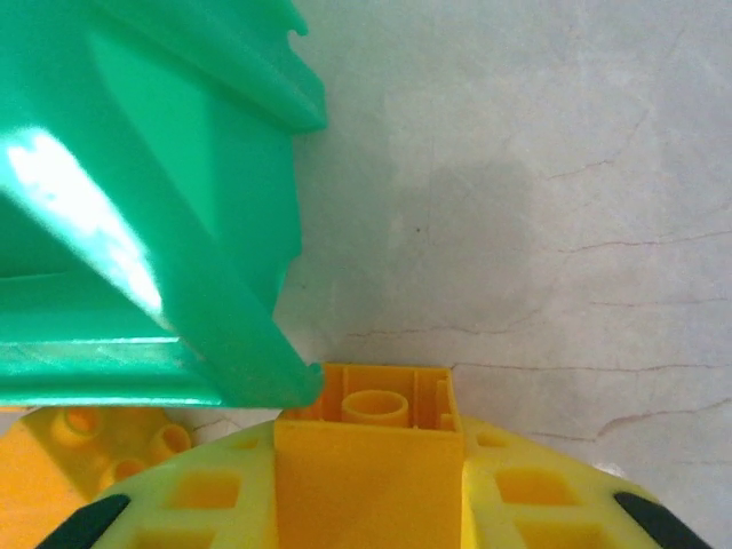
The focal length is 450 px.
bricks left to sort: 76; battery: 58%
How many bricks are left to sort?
There are 76 bricks left to sort.
Would pixel [103, 434] be farther from the viewpoint than pixel [315, 379]?
Yes.
I want to know how far the yellow brick @ [366, 469] is from pixel [606, 204].
Roughly 7.0 cm.
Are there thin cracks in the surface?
Yes, several thin cracks run across it.
Which is closer: the yellow brick @ [366, 469], pixel [606, 204]?
The yellow brick @ [366, 469].
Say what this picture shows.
It shows a gripper with a yellow-orange toy brick between its fingers, next to a green plastic bin on a pale grey surface.
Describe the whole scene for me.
A yellow-orange toy brick sits between two yellow gripper fingers at the bottom of the view, with its hollow underside partly showing. A shiny green plastic bin fills the upper left, and part of another orange brick with studs is in the lower left corner. Everything is over a pale grey surface with thin cracks.
